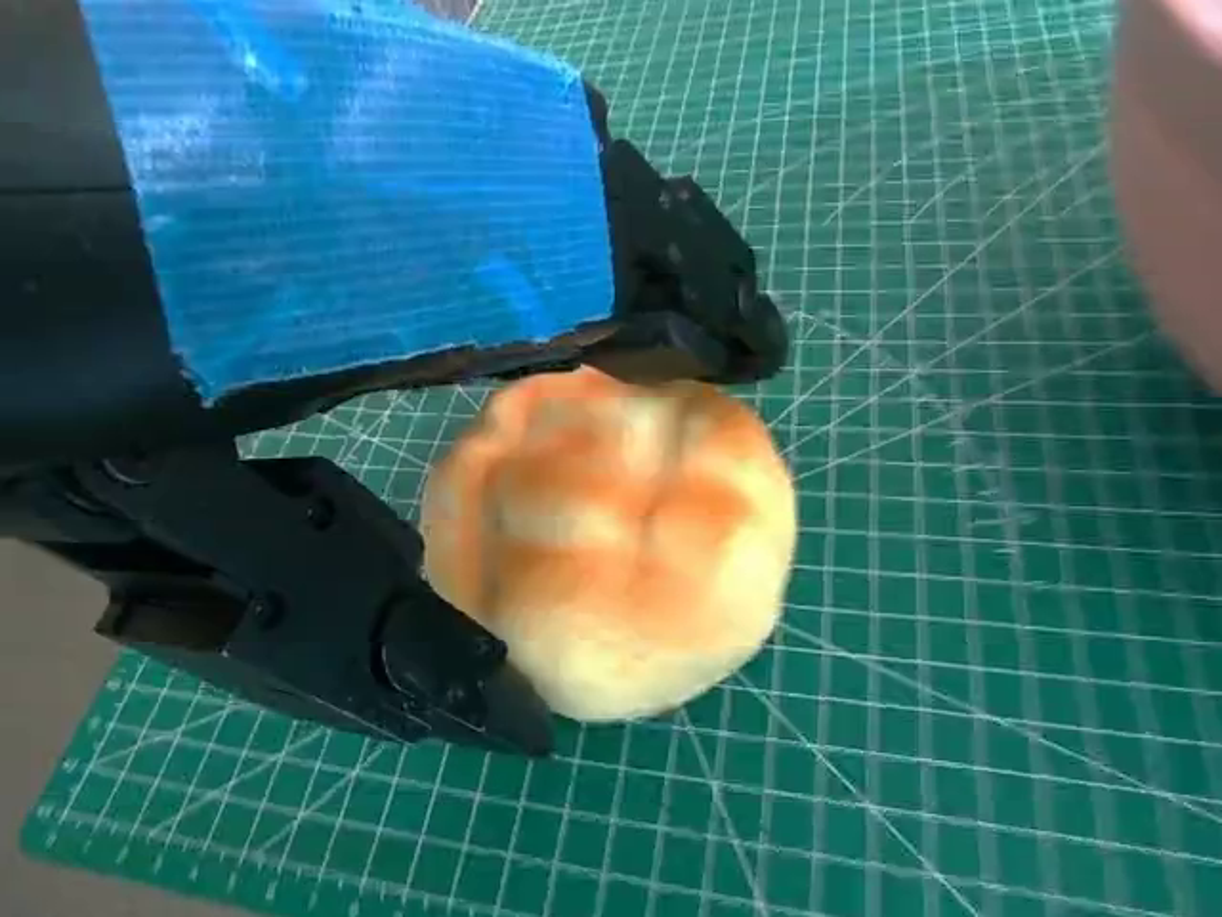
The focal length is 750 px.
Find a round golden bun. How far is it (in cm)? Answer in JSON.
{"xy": [611, 545], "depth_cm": 13.2}
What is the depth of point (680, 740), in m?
0.15
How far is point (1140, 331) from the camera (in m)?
0.18
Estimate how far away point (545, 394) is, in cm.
15.4
